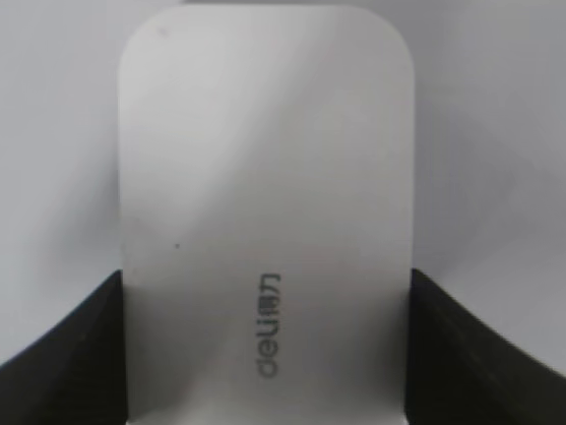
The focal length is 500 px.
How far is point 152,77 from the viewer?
0.099 meters

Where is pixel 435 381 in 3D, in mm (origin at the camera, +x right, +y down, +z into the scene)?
(28, 31, 94)

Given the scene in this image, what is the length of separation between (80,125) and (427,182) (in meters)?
0.098

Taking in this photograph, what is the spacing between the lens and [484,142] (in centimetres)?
14.1

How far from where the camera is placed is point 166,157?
0.100 meters

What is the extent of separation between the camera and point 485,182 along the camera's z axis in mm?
143

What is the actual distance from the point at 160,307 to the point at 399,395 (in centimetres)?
5.4

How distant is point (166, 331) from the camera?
104mm

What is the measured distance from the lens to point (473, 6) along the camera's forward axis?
0.134 metres

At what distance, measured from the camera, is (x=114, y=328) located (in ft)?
0.316

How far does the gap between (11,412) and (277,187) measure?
0.191 feet

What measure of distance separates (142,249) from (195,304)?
1.6 cm

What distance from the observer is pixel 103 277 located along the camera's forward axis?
144 mm

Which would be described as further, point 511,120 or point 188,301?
point 511,120

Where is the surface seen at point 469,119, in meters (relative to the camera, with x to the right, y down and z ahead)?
(0.052, -0.026, 0.140)

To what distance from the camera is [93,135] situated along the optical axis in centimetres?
13.7

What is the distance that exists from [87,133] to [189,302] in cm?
6.3

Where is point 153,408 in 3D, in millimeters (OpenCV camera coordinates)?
(-27, 41, 105)

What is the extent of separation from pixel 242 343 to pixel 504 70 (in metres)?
0.101

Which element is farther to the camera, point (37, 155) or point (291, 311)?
point (37, 155)

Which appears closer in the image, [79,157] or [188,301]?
[188,301]
